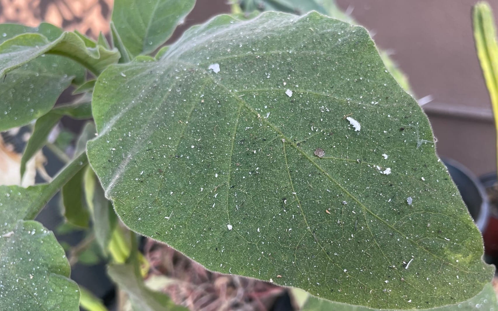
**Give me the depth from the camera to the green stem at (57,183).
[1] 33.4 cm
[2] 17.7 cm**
[2]

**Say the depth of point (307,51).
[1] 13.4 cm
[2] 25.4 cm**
[1]

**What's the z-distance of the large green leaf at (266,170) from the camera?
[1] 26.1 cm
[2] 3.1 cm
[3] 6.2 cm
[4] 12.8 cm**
[4]

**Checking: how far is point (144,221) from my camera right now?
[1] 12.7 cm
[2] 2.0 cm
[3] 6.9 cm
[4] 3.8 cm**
[1]

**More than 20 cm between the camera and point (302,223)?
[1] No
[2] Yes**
[1]

